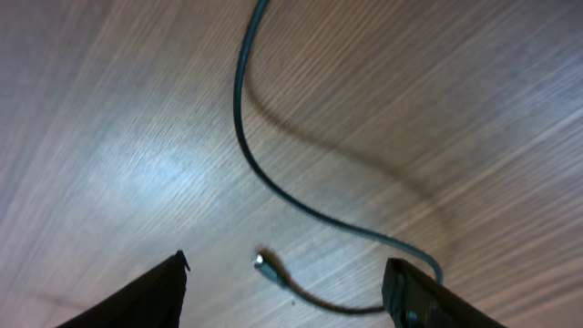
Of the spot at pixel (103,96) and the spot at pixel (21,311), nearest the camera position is the spot at pixel (103,96).
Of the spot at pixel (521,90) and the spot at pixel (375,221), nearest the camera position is the spot at pixel (521,90).
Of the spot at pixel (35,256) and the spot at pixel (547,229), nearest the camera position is the spot at pixel (547,229).
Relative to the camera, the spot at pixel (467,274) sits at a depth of 24.4 centimeters.
